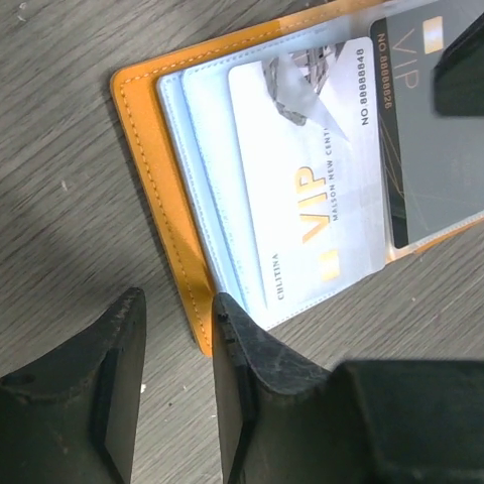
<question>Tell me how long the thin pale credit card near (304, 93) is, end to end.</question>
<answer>About 9 cm</answer>
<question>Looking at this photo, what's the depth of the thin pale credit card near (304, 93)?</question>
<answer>About 14 cm</answer>
